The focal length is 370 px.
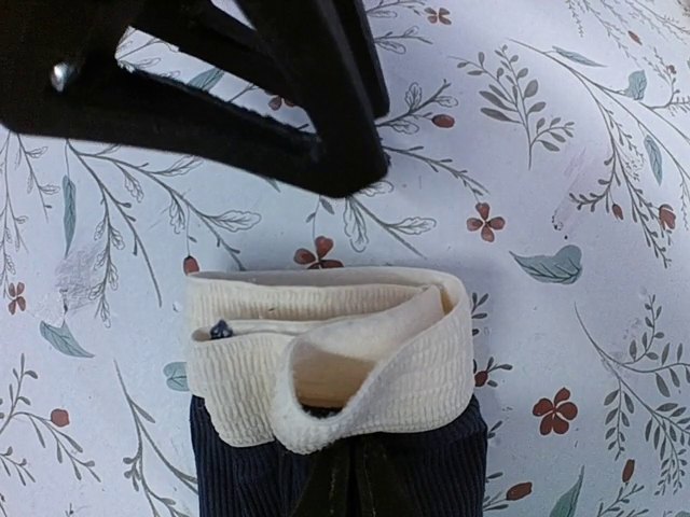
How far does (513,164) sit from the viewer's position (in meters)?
0.116

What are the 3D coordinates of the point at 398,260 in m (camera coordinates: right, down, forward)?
(0.016, 0.001, 0.111)

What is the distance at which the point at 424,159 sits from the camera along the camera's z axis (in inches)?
4.60

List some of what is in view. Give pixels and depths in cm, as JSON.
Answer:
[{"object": "underwear", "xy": [334, 349], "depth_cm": 7.6}]

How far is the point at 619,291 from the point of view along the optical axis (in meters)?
0.107

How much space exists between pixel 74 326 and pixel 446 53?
0.579 ft

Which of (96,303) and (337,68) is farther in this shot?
(96,303)

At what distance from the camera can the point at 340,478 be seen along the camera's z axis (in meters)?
0.068

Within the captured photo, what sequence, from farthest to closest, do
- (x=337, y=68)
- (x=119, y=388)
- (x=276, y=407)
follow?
(x=119, y=388) → (x=276, y=407) → (x=337, y=68)

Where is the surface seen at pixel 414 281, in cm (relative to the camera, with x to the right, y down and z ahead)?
(1.7, 0.7, 9.3)

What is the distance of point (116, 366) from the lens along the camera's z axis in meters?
0.106

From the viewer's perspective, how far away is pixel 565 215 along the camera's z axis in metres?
0.112

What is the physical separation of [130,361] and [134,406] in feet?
0.052

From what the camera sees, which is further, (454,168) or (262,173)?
(454,168)

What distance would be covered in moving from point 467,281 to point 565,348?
42 mm

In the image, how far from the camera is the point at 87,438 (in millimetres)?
101

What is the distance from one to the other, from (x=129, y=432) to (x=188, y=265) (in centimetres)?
6.3

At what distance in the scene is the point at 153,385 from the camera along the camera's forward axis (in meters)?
0.105
